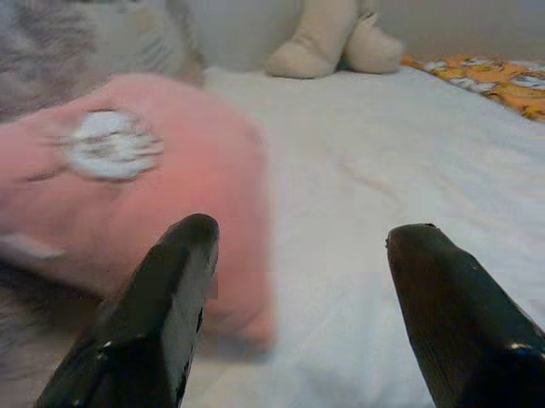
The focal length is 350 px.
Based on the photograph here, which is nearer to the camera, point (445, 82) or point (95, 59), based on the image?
point (95, 59)

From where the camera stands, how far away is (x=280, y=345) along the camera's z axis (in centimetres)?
32.0

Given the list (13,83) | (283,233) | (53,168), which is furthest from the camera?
(283,233)

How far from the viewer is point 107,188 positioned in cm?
24.9

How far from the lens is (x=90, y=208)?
238 mm

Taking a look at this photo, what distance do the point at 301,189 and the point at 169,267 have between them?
1.558 ft

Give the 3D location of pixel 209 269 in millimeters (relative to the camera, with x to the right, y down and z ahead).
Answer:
(-19, 18, 97)

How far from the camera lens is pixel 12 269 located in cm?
26.5

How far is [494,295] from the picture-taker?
0.209ft

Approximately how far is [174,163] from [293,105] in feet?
2.191

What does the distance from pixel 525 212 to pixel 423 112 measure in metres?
0.455

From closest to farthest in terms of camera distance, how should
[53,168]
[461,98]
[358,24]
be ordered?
[53,168] < [461,98] < [358,24]

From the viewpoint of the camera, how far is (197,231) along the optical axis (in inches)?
3.61

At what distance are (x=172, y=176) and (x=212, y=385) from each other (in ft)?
0.601

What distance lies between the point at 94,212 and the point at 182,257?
0.645ft

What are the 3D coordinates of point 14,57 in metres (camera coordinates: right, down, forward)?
(-0.263, -0.148, 0.347)

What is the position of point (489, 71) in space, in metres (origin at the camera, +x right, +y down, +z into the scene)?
(0.748, -0.465, 1.208)

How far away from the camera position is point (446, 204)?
0.504 m

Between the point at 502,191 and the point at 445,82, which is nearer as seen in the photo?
the point at 502,191

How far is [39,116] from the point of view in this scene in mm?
276

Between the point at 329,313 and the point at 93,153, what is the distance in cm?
25.7

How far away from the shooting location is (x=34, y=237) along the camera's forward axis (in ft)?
0.739
